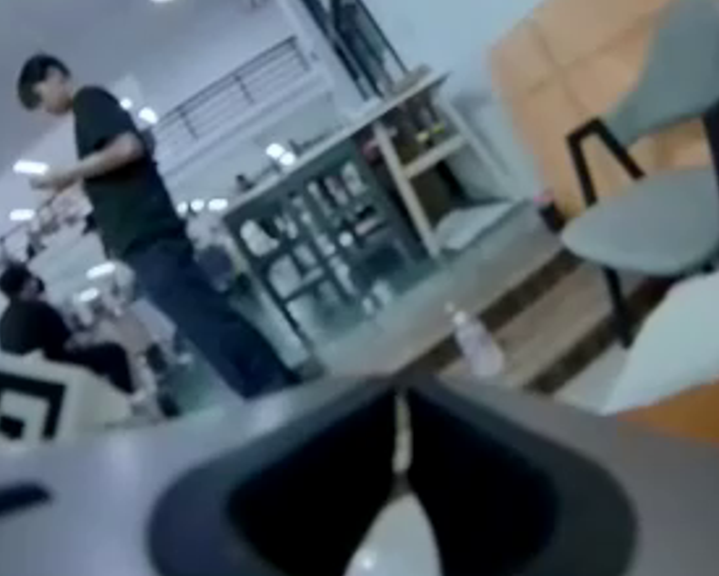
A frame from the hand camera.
- distance the spot at pixel (150, 103) and the person seen at (113, 210)
- ~19 ft
- distance the spot at pixel (294, 213) and the spot at pixel (715, 255)
- ~6 ft
- distance the spot at pixel (111, 239) and the spot at pixel (712, 354)
- ~5 ft
